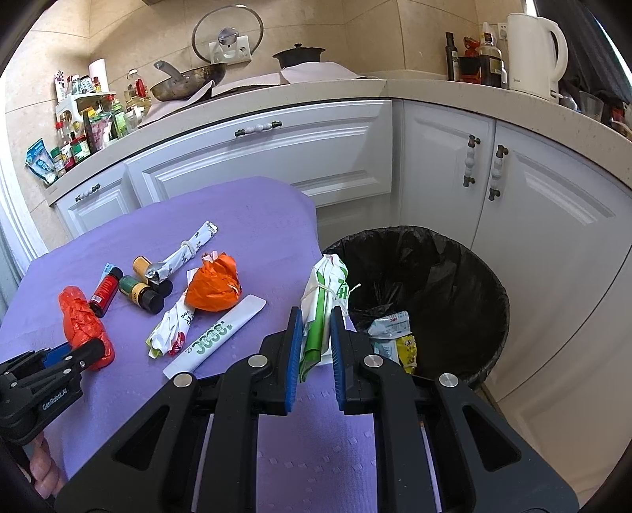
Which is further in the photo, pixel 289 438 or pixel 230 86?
pixel 230 86

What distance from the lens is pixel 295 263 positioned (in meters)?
0.219

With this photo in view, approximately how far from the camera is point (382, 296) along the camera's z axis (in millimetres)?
407

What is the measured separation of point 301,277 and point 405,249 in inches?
9.37

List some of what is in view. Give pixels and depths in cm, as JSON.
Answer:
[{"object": "black-lined trash bin", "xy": [454, 268], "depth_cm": 32.8}, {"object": "white-and-green wrapper", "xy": [322, 312], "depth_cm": 12.3}]

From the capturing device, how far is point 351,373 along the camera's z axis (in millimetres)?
72

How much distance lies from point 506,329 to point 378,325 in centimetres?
19.9

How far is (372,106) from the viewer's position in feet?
1.889

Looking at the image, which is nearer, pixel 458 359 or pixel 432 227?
pixel 458 359

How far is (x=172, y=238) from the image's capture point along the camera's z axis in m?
0.289

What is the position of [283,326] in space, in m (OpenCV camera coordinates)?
(-0.023, 0.050, 0.165)

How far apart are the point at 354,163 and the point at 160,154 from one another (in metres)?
0.542

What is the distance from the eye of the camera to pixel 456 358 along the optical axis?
0.269 metres

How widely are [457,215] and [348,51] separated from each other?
3.258 feet

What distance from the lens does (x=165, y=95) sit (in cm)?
59.2

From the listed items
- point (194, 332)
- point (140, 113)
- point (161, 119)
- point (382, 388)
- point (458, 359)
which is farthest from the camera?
point (140, 113)

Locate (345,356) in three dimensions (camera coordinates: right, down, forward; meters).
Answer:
(0.010, 0.035, 0.080)

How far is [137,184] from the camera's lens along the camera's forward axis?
1.684 feet
